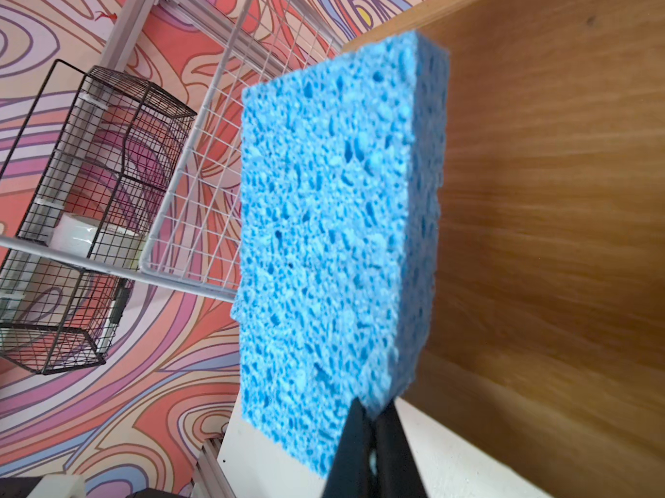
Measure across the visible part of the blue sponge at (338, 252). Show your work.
Real size ~ 6.1 cm
Edges: (241, 247), (436, 257)
Size in pixels = sqrt((436 - 241)**2 + (257 - 247)**2) = 195 px
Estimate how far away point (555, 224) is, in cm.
9.9
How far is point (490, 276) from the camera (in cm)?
10.9
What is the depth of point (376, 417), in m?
0.083
